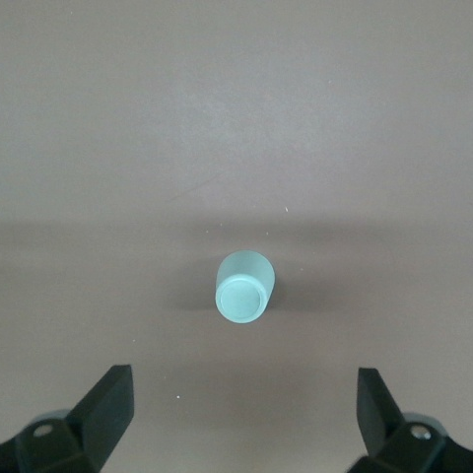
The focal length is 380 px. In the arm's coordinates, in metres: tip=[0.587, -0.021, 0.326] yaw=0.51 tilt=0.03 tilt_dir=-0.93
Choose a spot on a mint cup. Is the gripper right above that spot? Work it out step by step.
Mint cup: at (245, 289)
Going straight down, the gripper lands at: (262, 246)
Error right in the picture: about -0.017 m
Error up in the picture: about -0.032 m
Picture right, in the arm's axes = (cos(yaw), sin(yaw)) = (cos(0.51), sin(0.51)) = (0.873, 0.488)
Picture up, in the arm's axes = (-sin(yaw), cos(yaw)) = (-0.488, 0.873)
Move = error right * picture right + error up * picture up = -0.017 * (0.873, 0.488) + (-0.032) * (-0.488, 0.873) = (0.001, -0.036) m
Goal = tip + move = (0.587, -0.021) + (0.001, -0.036) = (0.588, -0.057) m
Distance to move = sqrt(0.001^2 + (-0.036)^2) = 0.036 m
Lined up (within 0.02 m)? 0.036 >= 0.02, so no
